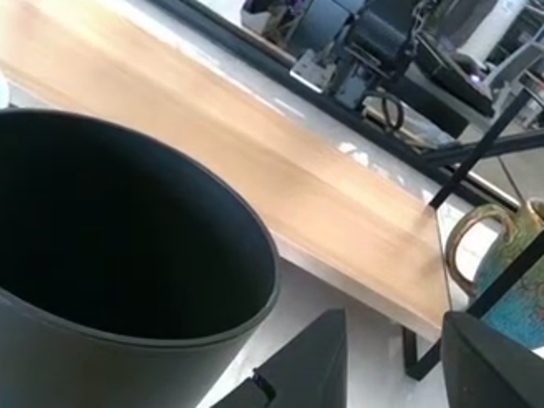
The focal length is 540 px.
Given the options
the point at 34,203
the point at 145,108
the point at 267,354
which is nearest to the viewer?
the point at 34,203

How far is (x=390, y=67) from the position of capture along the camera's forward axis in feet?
2.244

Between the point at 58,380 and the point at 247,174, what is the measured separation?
0.919 ft

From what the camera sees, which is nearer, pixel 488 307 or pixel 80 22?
pixel 488 307

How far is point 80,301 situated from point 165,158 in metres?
0.052

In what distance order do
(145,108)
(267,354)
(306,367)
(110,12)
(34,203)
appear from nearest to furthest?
(306,367)
(34,203)
(267,354)
(145,108)
(110,12)

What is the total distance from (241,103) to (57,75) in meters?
0.160

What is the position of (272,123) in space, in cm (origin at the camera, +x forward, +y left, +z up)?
(47.1, -0.3, 6.8)

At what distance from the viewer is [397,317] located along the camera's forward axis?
0.323m

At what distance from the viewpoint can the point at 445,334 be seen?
0.096 m

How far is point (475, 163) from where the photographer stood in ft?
1.591

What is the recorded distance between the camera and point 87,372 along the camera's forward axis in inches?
3.68

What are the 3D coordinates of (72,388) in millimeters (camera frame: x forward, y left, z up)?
(95, 34, -32)

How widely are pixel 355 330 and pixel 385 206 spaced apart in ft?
0.459

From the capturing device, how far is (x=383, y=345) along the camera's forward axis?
1.121 feet

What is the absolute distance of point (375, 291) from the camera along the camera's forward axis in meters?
0.323

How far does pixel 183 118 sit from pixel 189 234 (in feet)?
0.794

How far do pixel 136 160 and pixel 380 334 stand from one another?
0.245m

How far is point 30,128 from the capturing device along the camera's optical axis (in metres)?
0.128

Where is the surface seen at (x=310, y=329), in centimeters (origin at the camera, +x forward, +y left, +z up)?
(9.4, -0.7, -2.2)

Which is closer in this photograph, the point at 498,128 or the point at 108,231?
the point at 108,231

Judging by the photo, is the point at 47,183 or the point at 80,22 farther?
the point at 80,22

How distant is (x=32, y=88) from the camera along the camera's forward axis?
0.322m
